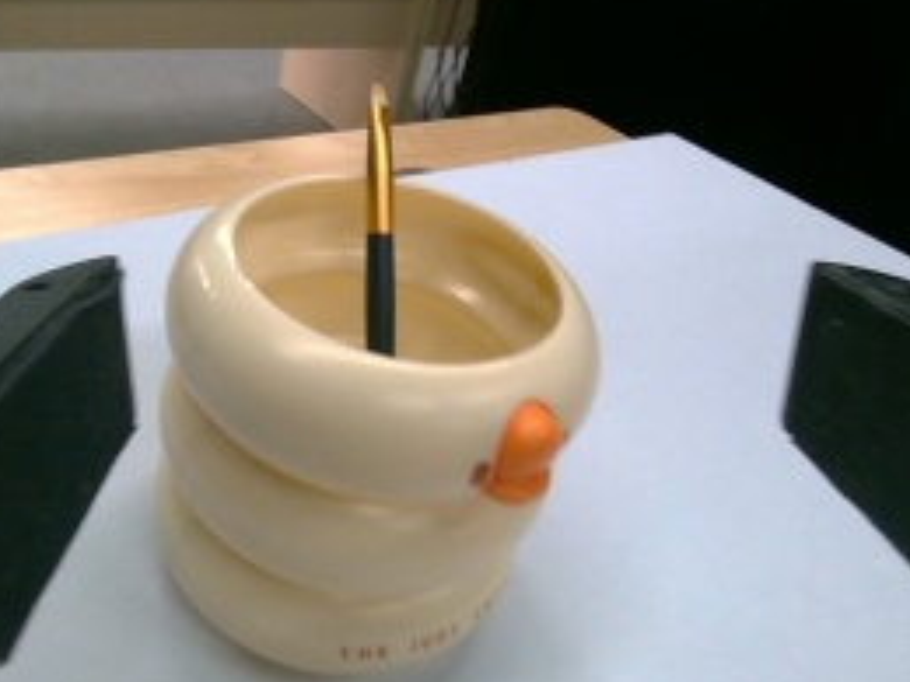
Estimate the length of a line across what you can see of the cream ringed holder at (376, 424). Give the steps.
Physical span ~ 12.6 cm
Opposite edges: (231, 639), (452, 197)
Span in the image = sqrt((452 - 231)**2 + (639 - 197)**2) = 494 px
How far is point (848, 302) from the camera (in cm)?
9.2
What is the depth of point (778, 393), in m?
0.335
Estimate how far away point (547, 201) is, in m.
0.457
